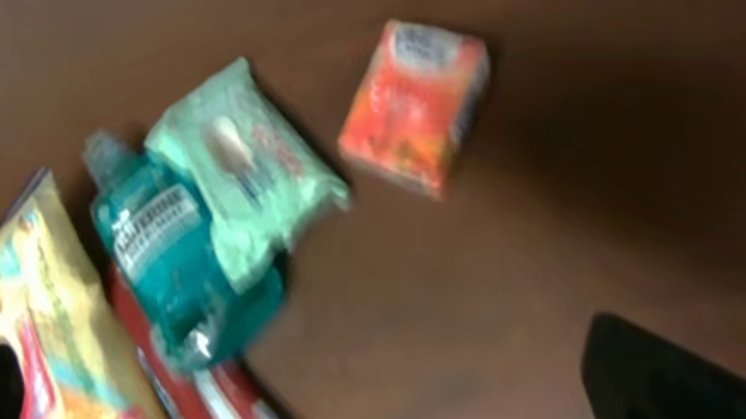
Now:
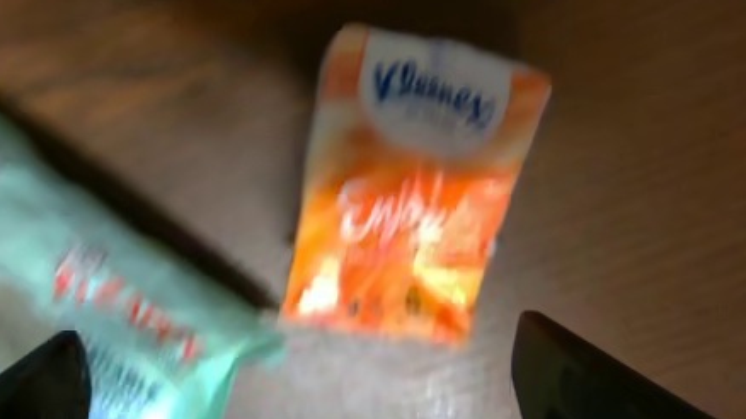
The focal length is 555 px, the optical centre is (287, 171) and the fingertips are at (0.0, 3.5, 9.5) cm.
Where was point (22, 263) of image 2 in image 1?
[242, 121]
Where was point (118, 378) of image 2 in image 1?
[262, 173]
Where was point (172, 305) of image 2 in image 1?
[295, 150]
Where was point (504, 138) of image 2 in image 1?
[456, 67]
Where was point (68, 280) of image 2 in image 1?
[257, 132]
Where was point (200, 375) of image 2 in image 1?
[298, 181]
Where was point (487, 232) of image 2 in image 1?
[447, 115]
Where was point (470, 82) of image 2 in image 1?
[441, 41]
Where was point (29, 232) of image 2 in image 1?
[248, 111]
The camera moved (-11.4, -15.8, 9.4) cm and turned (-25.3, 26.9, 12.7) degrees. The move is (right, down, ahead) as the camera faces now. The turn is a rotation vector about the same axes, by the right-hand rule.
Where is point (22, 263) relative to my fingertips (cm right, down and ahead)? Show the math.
Match in image 1: (242, 121)
Lens distortion: small
Corrected for the turn = (242, 121) rotated by (25.3, -26.9, -12.7) degrees = (-141, -144)
Shift in y = -144 − 263 = -407 px
Pixels from centre = -144 − 171 = -315 px
Depth = (focal length × move down − pixels from centre × move ahead) / shift = (555 × (-15.8) − (-315) × 9.4) / (-407) = (-8769 − (-2961)) / (-407) = -5808 / (-407) = 14.3 cm
Right of the camera = (x − centre x) × depth / focal length = (22 − 287) × 14.3 / 555 = -6.8 cm
Down from the camera = (y − centre y) × depth / focal length = (263 − 171) × 14.3 / 555 = 2.4 cm
Offset = (right, down, depth) − fingertips = (-6.8, 2.4, 14.3) − (0.0, 3.5, 9.5) = (-6.8, -1.1, 4.8) cm
Between the fingers? no
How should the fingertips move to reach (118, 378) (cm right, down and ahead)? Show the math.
Match in image 1: (262, 173)
Lens distortion: small
Corrected for the turn = (262, 173) rotated by (25.3, -26.9, -12.7) degrees = (-81, -70)
Shift in y = -70 − 378 = -448 px
Pixels from centre = -70 − 171 = -241 px
Depth = (focal length × move down − pixels from centre × move ahead) / shift = (555 × (-15.8) − (-241) × 9.4) / (-448) = (-8769 − (-2265.4)) / (-448) = -6503.6 / (-448) = 14.5 cm
Right of the camera = (x − centre x) × depth / focal length = (118 − 287) × 14.5 / 555 = -4.4 cm
Down from the camera = (y − centre y) × depth / focal length = (378 − 171) × 14.5 / 555 = 5.4 cm
Offset = (right, down, depth) − fingertips = (-4.4, 5.4, 14.5) − (0.0, 3.5, 9.5) = (-4.4, 1.9, 5.0) cm
Between the fingers? no
